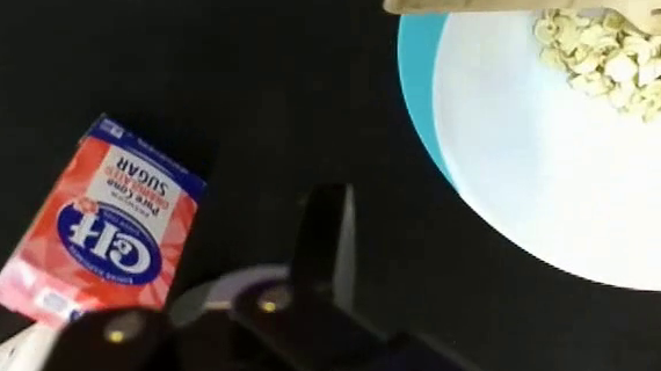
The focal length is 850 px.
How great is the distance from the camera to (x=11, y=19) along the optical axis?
620 millimetres

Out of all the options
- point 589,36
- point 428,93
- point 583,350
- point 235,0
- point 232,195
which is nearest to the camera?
point 428,93

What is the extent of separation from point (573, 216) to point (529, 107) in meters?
0.078

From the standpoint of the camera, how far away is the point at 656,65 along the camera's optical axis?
0.536 meters

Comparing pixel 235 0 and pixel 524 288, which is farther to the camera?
pixel 524 288

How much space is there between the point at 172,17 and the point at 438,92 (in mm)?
244

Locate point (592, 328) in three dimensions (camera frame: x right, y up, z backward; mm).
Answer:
(233, -128, -745)

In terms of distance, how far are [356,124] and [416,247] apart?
0.130 m

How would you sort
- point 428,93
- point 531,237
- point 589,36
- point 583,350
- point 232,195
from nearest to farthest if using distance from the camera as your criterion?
1. point 428,93
2. point 531,237
3. point 589,36
4. point 232,195
5. point 583,350

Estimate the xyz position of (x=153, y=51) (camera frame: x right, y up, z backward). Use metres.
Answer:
(-0.125, 0.096, -0.623)

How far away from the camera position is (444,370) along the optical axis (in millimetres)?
94

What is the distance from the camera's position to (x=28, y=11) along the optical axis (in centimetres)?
61.5

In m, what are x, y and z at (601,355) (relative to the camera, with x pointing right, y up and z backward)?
(0.247, -0.156, -0.763)

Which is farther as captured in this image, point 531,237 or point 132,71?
point 132,71

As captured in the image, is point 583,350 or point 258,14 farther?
point 583,350

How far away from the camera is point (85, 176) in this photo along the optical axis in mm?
604

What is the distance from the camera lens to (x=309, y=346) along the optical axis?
10.8 cm

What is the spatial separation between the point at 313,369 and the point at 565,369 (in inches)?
28.61

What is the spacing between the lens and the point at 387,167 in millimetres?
663

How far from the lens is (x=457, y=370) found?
0.094 metres

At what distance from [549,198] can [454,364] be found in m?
0.454

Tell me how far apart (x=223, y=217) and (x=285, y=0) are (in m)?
0.204

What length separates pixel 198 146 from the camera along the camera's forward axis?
2.198 feet
